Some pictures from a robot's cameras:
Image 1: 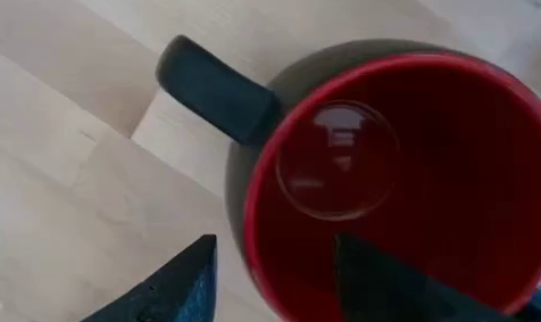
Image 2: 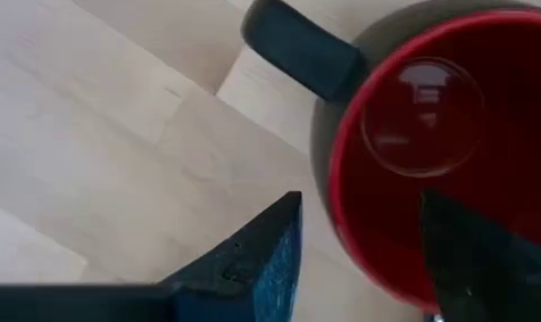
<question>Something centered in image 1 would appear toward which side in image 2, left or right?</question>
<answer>right</answer>
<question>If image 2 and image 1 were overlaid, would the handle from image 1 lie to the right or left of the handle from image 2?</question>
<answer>left</answer>
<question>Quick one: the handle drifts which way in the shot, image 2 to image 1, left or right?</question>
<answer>left</answer>
